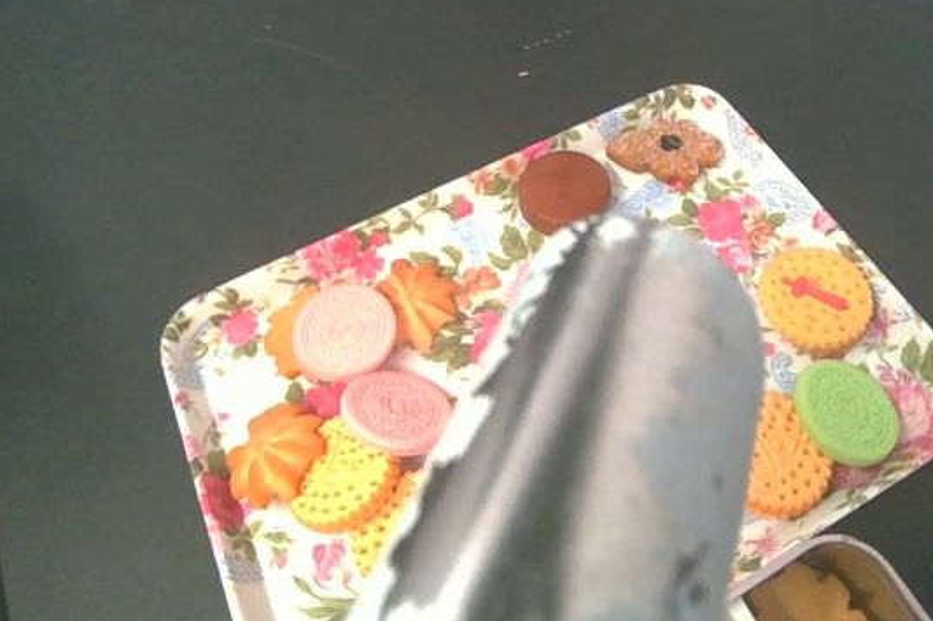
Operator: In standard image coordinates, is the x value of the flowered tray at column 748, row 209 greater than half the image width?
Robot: Yes
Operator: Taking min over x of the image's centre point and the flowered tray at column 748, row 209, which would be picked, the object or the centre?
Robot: The centre
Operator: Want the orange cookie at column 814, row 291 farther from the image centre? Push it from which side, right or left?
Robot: Left
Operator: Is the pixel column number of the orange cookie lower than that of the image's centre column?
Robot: No
